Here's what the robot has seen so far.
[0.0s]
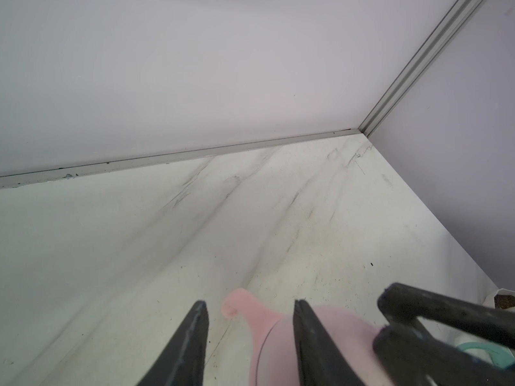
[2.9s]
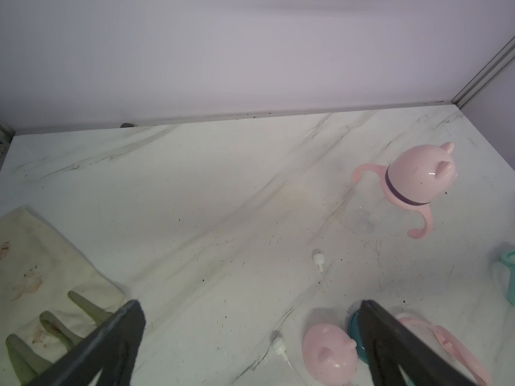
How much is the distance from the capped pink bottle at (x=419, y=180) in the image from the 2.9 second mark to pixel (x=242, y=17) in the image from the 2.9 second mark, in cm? around 36.8 cm
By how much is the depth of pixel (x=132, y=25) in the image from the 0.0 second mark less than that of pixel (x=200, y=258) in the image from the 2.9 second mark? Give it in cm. 13.5 cm
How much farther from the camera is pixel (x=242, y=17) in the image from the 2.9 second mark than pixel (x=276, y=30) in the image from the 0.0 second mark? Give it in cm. 8.3 cm
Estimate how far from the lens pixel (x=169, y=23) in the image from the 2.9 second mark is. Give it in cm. around 35.5 cm
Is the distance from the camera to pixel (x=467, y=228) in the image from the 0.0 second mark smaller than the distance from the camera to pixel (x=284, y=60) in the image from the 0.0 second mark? no
